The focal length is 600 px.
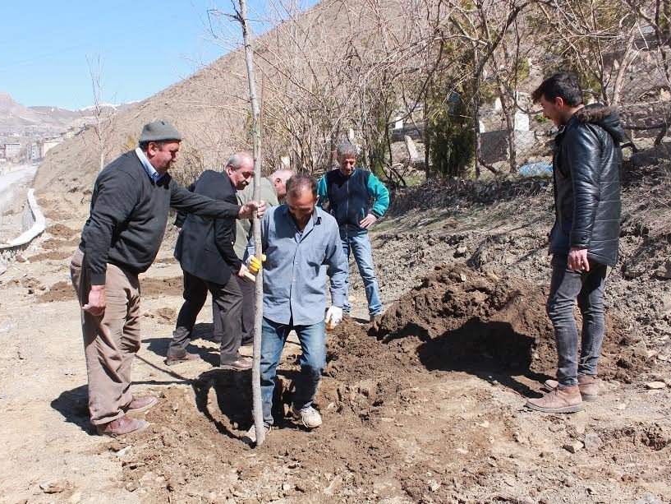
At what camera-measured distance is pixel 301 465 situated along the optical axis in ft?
11.1

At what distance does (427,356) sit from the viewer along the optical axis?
4.97 meters

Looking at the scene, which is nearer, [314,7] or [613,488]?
[613,488]

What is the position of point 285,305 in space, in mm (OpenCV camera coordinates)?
(-304, 323, 3651)

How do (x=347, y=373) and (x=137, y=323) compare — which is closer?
(x=137, y=323)

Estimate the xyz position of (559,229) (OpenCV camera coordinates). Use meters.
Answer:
(1.42, -0.14, 3.88)

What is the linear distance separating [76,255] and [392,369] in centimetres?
249

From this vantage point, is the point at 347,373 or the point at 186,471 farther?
the point at 347,373

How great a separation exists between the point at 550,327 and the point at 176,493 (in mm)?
3129

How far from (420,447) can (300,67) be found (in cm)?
943

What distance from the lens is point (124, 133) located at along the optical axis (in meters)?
41.2

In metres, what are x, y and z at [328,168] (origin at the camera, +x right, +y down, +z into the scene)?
(-0.13, -1.66, 11.94)

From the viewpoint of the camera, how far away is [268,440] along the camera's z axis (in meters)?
3.77

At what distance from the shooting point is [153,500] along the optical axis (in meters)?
3.12

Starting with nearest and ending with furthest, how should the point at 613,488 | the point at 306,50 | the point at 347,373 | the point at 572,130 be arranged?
the point at 613,488 → the point at 572,130 → the point at 347,373 → the point at 306,50

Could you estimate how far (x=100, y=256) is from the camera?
346 centimetres

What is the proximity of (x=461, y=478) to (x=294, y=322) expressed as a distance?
1.27 metres

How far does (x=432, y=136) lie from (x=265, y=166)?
4564 mm

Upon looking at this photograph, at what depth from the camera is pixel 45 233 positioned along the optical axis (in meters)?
16.3

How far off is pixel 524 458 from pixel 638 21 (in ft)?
18.8

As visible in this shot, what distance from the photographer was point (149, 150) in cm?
369

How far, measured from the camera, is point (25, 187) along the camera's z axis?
181 feet

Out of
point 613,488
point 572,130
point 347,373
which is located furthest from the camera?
point 347,373
